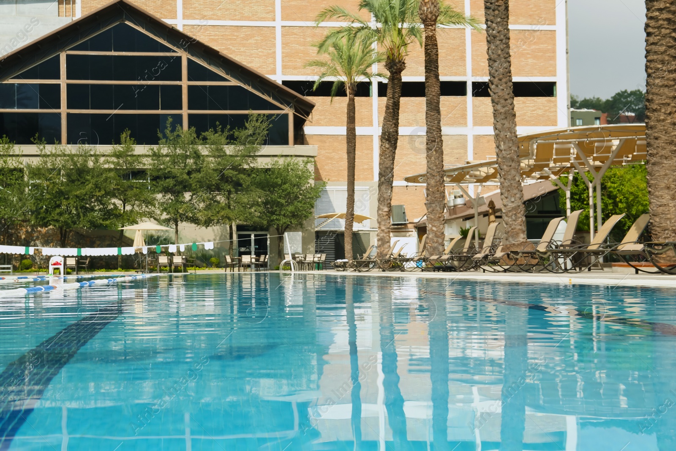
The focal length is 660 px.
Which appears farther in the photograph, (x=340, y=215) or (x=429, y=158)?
(x=340, y=215)

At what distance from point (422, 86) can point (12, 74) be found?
2476 cm

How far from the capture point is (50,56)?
35.0 meters

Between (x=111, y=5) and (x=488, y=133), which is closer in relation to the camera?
(x=111, y=5)

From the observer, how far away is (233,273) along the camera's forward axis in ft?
93.6

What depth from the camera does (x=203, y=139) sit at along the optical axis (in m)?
35.3

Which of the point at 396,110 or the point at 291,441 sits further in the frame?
the point at 396,110

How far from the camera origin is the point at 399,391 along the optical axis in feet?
10.8

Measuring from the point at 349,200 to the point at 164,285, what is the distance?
671 inches

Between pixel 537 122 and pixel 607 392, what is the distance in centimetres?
4336

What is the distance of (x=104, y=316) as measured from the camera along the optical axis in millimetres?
7449

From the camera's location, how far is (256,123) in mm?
35281

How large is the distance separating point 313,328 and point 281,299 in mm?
4121

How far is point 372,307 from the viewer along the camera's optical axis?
8102 millimetres

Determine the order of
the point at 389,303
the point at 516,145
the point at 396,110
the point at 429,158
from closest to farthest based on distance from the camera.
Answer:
the point at 389,303 < the point at 516,145 < the point at 429,158 < the point at 396,110

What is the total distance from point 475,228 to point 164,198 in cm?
1703

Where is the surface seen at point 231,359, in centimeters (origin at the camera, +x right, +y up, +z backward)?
(-69, -88, -433)

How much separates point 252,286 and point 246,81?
23975 mm

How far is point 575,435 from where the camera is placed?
254cm

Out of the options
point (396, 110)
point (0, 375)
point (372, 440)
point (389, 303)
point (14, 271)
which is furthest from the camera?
point (14, 271)

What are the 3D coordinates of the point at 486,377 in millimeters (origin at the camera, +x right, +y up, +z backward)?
(803, -820, -3580)

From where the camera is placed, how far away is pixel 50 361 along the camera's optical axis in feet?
14.4

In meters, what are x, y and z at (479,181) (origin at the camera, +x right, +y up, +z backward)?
(5.72, 1.80, -26.83)
